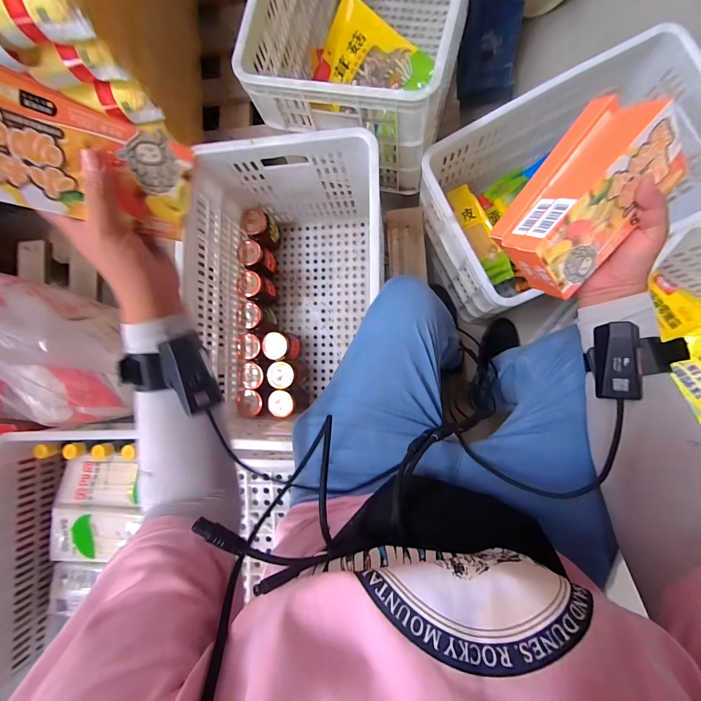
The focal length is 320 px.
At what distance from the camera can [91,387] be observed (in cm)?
60.0

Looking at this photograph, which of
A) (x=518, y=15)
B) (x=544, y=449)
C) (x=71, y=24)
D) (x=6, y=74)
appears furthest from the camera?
(x=518, y=15)

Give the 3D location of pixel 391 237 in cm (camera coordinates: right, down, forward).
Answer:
(10.5, -28.8, 82.0)

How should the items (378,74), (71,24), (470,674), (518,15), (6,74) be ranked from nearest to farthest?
(470,674) → (6,74) → (71,24) → (378,74) → (518,15)

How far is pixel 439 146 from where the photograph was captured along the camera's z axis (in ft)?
2.132

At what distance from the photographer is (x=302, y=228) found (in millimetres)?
836

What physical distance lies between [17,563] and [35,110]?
820 millimetres

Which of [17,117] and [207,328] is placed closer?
[17,117]

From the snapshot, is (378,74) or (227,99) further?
(227,99)

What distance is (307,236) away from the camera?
2.739 ft

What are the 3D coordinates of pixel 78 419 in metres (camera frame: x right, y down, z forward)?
(-0.517, 0.132, 0.614)

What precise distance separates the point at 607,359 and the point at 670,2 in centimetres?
149.5

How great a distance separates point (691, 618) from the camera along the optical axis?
21.0 cm

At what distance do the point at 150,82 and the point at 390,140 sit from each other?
20.49 inches

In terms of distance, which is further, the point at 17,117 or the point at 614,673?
the point at 17,117

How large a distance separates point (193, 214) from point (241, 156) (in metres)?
0.136

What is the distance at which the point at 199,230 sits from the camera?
23.85 inches

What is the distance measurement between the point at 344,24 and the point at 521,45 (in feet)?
1.991

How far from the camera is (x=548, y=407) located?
15.54 inches

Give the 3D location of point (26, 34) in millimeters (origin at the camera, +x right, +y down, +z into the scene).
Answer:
(-532, -519, 530)

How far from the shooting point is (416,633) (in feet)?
0.533

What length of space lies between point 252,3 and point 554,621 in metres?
0.872

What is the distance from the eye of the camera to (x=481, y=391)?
2.772 ft
